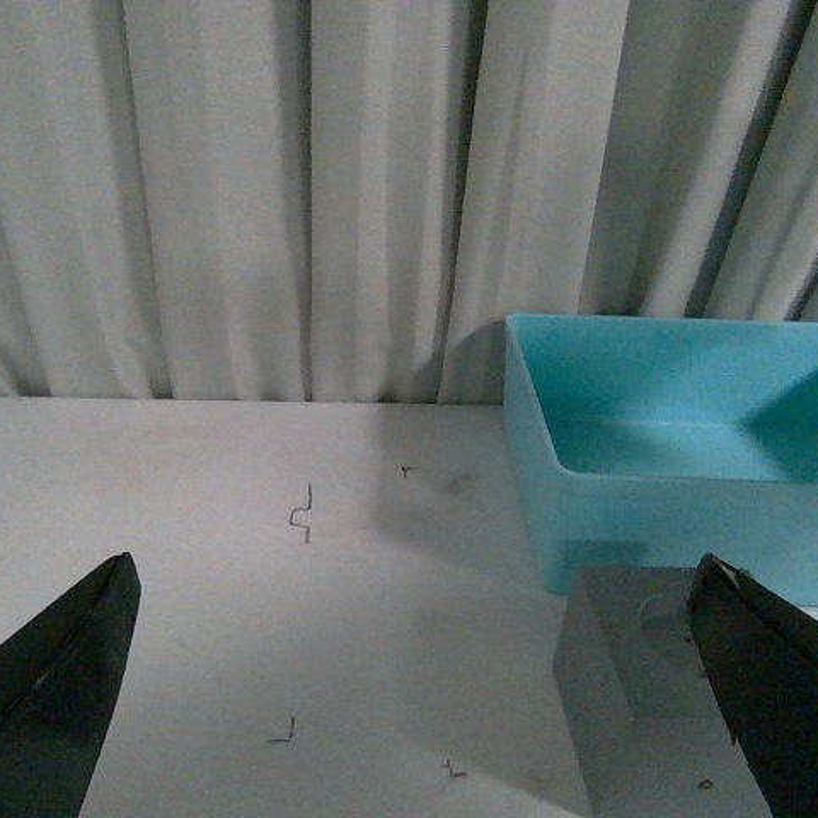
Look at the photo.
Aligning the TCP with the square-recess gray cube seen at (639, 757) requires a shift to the right.
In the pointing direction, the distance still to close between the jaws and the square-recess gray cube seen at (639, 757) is 4 inches.
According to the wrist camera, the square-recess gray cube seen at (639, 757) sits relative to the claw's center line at 8 inches down.
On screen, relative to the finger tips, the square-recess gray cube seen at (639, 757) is lower.
